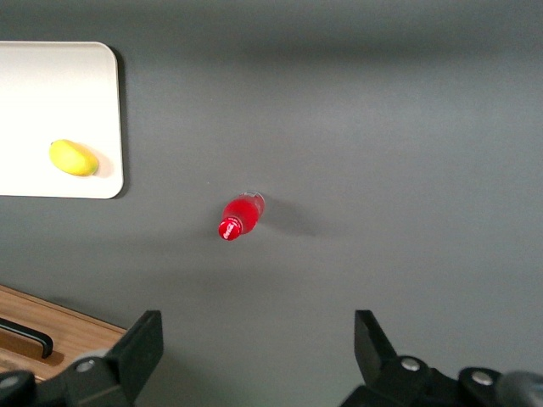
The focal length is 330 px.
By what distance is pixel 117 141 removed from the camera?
0.58 metres

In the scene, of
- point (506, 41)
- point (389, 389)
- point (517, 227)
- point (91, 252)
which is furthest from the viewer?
point (91, 252)

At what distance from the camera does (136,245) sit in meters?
0.61

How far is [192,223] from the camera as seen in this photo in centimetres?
59.5

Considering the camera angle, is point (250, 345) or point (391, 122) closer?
point (391, 122)

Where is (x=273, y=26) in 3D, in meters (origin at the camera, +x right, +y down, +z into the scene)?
(-0.003, -0.291, 0.532)

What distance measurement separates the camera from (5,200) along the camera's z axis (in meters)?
0.61

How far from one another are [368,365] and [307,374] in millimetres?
587

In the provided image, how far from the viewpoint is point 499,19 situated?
1.680ft

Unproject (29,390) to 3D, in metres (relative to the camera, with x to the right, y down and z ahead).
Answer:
(-0.069, 0.053, 0.092)

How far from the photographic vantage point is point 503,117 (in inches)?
21.07

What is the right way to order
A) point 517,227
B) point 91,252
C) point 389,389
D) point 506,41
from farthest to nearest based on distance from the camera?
point 91,252 → point 517,227 → point 506,41 → point 389,389

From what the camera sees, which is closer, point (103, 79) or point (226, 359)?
point (103, 79)

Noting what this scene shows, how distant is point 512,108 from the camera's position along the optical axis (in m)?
0.53

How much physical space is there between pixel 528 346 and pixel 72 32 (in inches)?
38.83

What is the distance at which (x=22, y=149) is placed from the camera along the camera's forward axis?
592mm

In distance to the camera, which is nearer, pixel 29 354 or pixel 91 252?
pixel 29 354

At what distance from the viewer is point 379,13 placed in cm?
52.0

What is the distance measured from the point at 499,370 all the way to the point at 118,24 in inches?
36.40

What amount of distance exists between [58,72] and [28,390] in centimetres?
63.2

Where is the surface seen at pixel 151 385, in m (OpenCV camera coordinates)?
(-0.252, 0.369, 0.658)

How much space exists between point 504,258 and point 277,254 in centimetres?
40.4

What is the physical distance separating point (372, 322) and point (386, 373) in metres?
0.03
